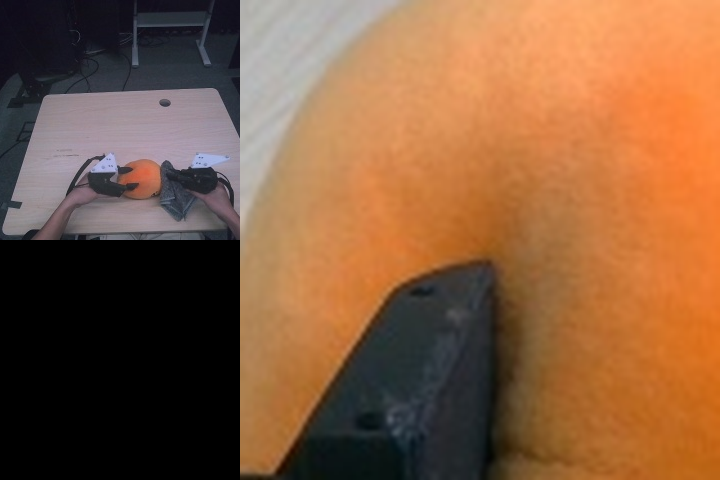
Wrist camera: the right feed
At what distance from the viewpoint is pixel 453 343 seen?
0.261 feet

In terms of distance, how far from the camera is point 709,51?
9.3 centimetres

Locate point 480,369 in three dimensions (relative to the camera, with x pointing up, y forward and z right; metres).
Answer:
(-0.011, 0.086, 0.000)

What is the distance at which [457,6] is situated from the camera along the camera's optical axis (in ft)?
0.340

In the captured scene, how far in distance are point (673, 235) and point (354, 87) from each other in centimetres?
3.9

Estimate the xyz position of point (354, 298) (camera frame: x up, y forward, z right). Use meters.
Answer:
(-0.006, 0.097, -0.012)

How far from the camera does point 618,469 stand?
84mm

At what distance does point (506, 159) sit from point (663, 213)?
0.016 metres

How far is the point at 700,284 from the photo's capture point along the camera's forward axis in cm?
8.6

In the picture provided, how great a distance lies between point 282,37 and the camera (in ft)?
0.959

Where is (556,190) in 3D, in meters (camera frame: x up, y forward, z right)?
(0.005, 0.092, 0.007)

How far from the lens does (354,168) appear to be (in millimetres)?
101

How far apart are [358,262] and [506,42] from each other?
0.085ft

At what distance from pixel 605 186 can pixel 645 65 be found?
0.042 feet

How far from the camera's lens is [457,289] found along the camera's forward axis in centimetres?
8.9

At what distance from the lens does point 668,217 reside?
8.8cm

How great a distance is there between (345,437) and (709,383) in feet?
0.109

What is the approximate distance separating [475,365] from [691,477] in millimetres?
21
